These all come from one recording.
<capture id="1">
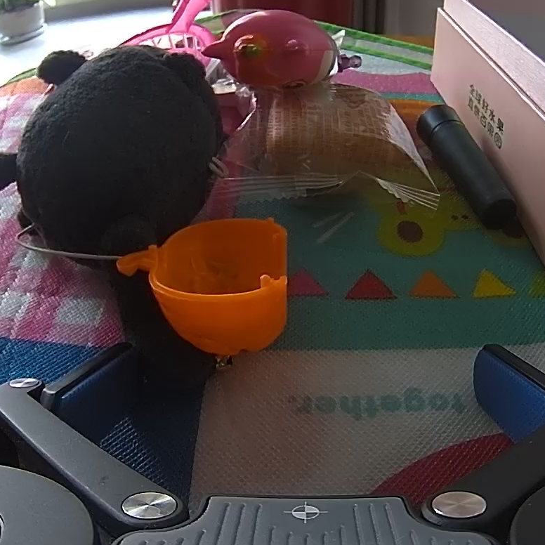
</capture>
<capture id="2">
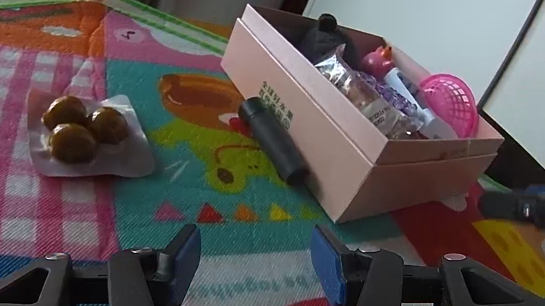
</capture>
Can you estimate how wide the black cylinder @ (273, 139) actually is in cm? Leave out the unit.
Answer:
2.2
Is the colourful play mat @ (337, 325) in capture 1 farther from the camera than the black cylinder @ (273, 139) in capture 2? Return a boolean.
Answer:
false
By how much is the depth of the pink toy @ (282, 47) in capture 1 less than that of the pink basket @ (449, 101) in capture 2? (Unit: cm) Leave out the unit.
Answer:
14.2
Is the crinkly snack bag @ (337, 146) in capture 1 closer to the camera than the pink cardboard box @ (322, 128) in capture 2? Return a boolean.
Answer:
true
